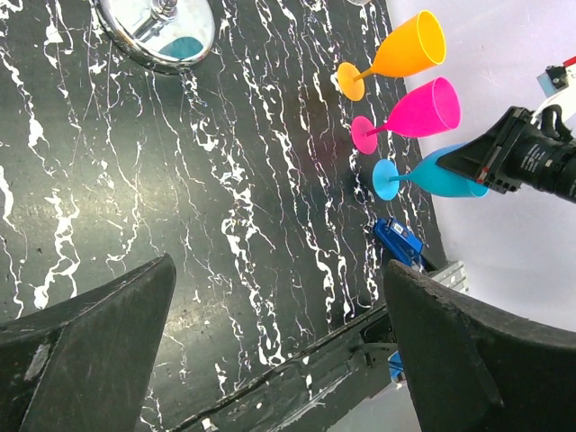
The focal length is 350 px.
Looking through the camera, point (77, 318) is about 83 millimetres away.
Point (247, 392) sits 458 millimetres from the camera.
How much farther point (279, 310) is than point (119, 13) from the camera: 112 millimetres.
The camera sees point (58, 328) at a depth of 75 millimetres.
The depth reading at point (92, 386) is 87 millimetres.
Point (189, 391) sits 409 millimetres from the camera.
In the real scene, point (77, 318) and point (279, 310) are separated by 435 millimetres, point to point.
